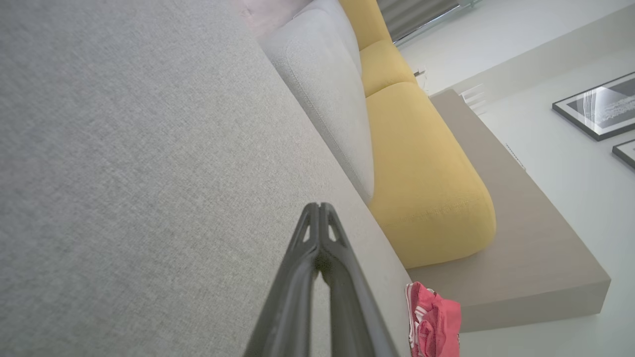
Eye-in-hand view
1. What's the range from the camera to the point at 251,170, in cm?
23 cm
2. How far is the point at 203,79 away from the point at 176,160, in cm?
10 cm
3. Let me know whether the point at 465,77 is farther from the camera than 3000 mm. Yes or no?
no
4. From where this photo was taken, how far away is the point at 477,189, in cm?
77 cm
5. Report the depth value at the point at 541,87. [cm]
164 cm
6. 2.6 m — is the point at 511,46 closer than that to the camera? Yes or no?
yes
